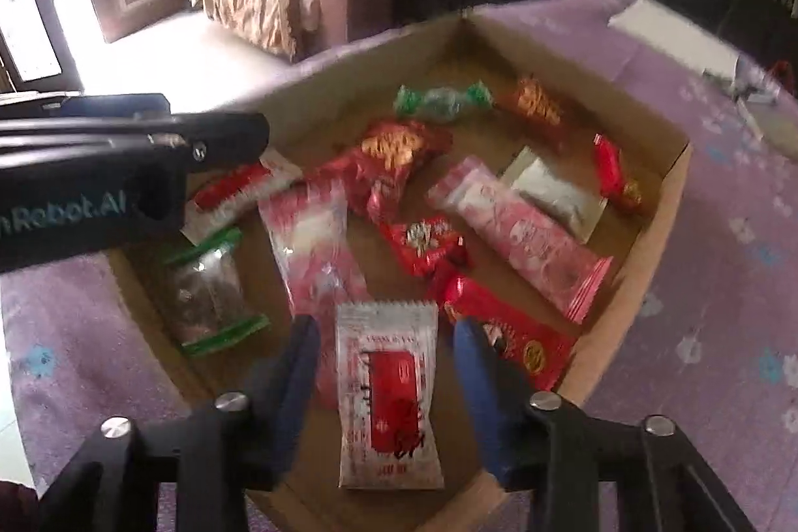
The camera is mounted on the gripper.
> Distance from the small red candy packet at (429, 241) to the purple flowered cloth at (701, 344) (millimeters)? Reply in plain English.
Straight-line distance, the purple flowered cloth at (701, 344) to the small red candy packet at (429, 241): 164 mm.
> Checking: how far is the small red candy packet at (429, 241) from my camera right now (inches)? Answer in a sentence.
In camera coordinates, the small red candy packet at (429, 241) has a depth of 7.0 in.
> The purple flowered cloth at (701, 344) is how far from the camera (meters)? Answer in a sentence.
From the viewpoint of this photo, the purple flowered cloth at (701, 344) is 0.161 m away.
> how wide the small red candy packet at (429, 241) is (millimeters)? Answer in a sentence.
The small red candy packet at (429, 241) is roughly 30 mm across.
